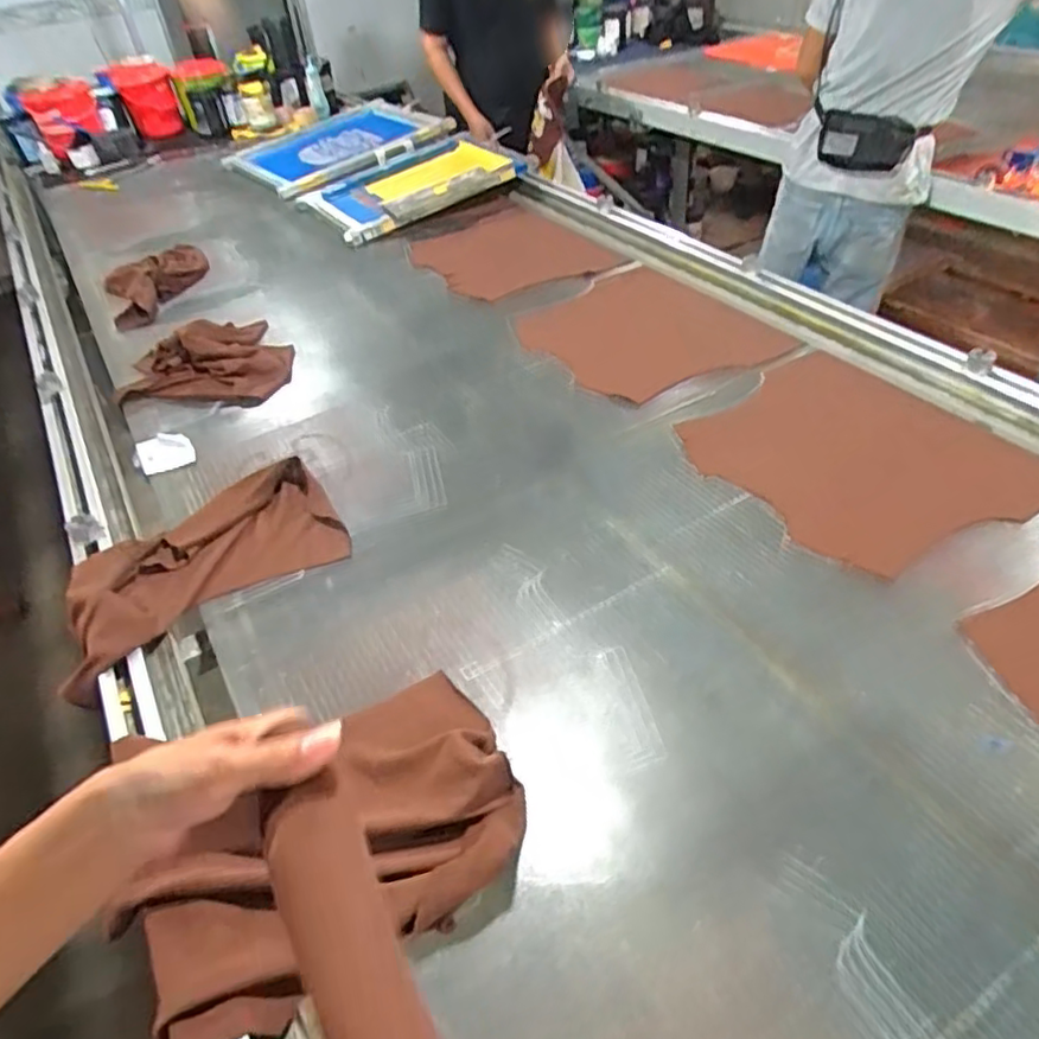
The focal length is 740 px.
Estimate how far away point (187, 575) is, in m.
0.956
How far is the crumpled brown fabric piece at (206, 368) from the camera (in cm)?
137.7
